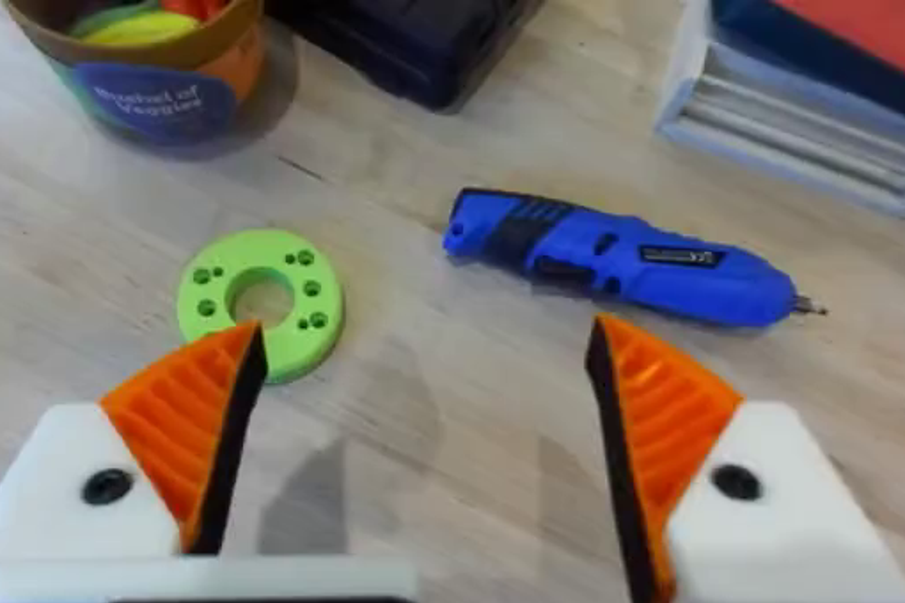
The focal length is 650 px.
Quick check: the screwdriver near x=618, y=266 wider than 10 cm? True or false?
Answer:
false
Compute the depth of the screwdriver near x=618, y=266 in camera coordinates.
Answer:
~0.364 m
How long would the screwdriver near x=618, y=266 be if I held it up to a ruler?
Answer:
~0.228 m
